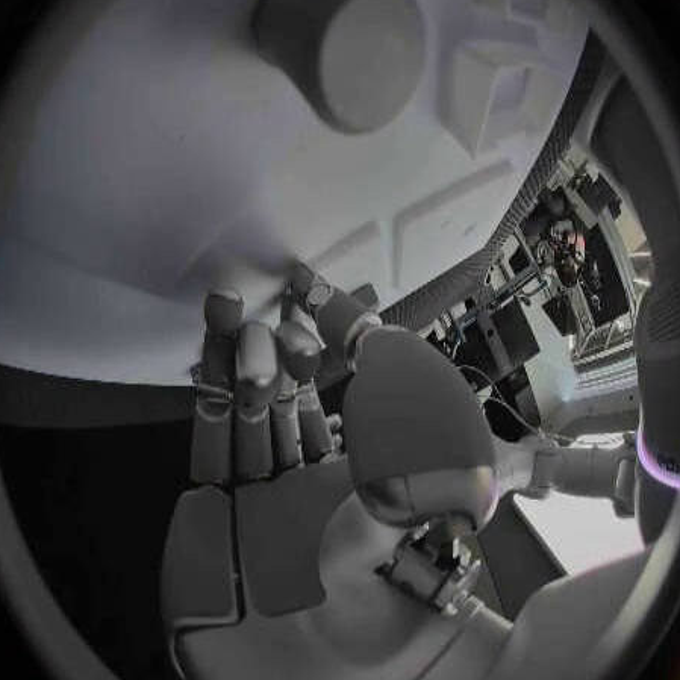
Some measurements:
In the real scene, the surface at [492, 250] and the surface at [421, 259] are separated by 25 cm, point to point.
Given the surface at [386, 252] and the surface at [492, 250], the farther one from the lens is the surface at [492, 250].
Depth comparison of the surface at [421, 259] and the surface at [226, 224]: the farther is the surface at [421, 259].
